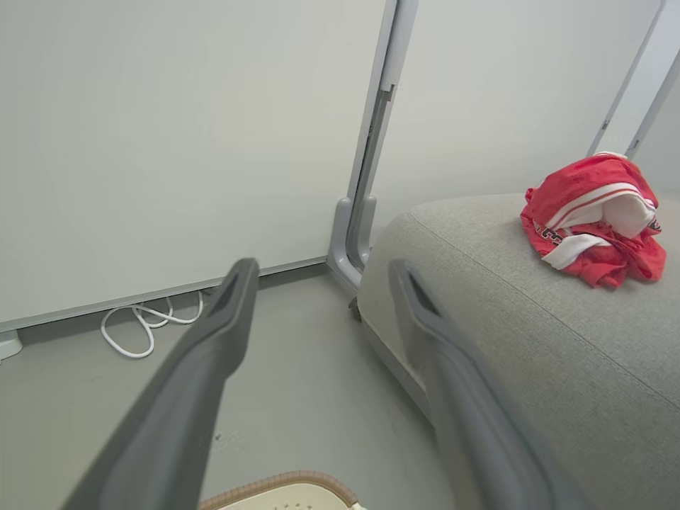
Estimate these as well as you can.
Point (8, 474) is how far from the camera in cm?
44.1 centimetres

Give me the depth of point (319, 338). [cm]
75.4 centimetres

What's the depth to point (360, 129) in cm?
73.8 centimetres

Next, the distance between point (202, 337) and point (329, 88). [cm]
66.4 centimetres

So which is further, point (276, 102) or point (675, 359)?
point (276, 102)

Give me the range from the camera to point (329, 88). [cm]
64.7 centimetres

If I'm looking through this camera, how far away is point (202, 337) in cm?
7.5 centimetres

